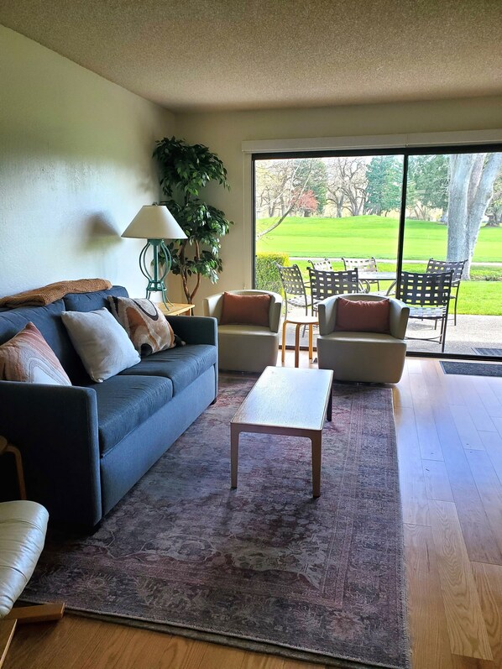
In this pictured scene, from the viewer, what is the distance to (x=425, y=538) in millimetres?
2176

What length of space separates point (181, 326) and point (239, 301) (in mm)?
1043

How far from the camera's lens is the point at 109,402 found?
8.03 ft

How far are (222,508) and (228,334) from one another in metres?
2.21

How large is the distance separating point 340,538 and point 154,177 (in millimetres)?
3958

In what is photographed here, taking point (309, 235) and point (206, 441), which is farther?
point (309, 235)

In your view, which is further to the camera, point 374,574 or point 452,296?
point 452,296

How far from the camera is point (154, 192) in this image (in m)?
4.98

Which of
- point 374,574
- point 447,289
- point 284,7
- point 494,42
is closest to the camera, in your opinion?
point 374,574

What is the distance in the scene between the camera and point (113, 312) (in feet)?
11.1

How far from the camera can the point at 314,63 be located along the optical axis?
3.51 m

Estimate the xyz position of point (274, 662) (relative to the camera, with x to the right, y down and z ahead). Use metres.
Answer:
(0.07, 1.03, 1.56)

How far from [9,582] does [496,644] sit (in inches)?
59.7

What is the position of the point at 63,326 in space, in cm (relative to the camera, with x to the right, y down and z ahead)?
(-109, -4, 291)

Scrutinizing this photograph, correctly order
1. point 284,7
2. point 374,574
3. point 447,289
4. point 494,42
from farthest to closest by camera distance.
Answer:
point 447,289 > point 494,42 > point 284,7 > point 374,574

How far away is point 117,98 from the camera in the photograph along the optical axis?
4.18m

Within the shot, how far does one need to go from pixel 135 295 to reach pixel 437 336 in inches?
124

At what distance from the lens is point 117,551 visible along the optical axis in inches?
81.8

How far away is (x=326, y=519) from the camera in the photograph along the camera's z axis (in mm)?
2318

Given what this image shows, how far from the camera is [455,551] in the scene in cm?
209

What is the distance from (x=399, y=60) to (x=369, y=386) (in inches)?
96.3

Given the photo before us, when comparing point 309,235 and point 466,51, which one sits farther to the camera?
point 309,235

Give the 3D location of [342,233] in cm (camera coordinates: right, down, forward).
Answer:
(97, -106, 529)
